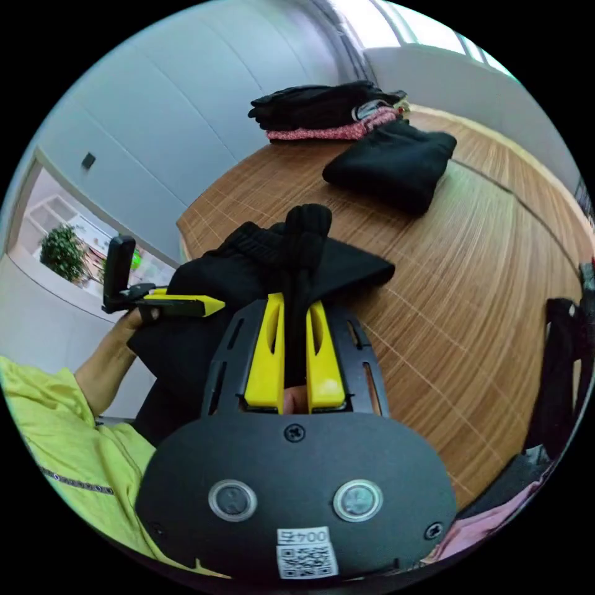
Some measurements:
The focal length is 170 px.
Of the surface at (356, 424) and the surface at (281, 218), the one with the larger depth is the surface at (281, 218).
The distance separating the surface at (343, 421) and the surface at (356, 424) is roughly 0.4 cm.
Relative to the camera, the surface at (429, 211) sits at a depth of 23.6 cm.
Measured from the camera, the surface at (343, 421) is 4.7 cm away.
